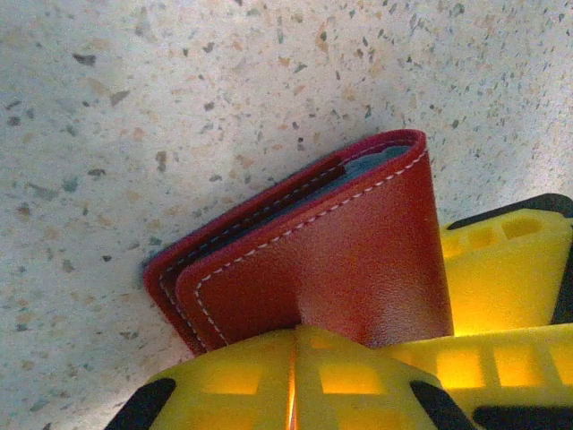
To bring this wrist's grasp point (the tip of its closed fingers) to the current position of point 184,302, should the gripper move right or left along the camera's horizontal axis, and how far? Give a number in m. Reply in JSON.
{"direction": "left", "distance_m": 0.024}

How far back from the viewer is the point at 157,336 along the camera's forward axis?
0.086 metres

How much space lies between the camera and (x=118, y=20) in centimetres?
5.9

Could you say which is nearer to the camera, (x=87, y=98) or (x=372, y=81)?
(x=87, y=98)

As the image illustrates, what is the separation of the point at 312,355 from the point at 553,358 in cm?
5.1

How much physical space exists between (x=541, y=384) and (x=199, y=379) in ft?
0.226

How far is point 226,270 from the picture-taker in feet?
0.250

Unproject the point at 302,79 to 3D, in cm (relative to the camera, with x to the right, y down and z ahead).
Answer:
(0.4, -3.2, 8.4)

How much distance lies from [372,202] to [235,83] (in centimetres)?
4.1

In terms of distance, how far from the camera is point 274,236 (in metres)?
0.078

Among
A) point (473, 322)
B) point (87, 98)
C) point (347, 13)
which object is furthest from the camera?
point (473, 322)

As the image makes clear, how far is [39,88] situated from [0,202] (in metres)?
0.021

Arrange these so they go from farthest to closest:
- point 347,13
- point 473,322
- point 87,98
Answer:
1. point 473,322
2. point 347,13
3. point 87,98

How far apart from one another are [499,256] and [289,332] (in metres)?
0.073

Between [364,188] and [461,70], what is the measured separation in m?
0.069

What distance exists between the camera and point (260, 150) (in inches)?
3.31

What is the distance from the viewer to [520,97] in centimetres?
14.5

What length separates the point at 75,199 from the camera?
0.214 feet

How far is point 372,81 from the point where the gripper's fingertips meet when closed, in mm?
75

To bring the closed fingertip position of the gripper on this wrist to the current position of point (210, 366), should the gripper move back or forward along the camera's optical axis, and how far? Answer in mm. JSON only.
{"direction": "back", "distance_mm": 24}

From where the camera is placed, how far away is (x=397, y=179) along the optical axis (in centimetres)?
8.3

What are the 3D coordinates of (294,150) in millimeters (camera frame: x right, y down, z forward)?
(2, -17, 89)

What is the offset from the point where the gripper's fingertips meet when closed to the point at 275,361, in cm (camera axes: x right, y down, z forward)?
(-0.4, -0.5, -2.3)

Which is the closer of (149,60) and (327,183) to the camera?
(149,60)

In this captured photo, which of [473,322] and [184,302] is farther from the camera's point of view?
[473,322]

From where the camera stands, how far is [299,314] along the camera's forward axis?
0.088 metres

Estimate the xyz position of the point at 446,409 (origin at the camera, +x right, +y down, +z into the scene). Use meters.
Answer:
(0.026, 0.031, 0.055)
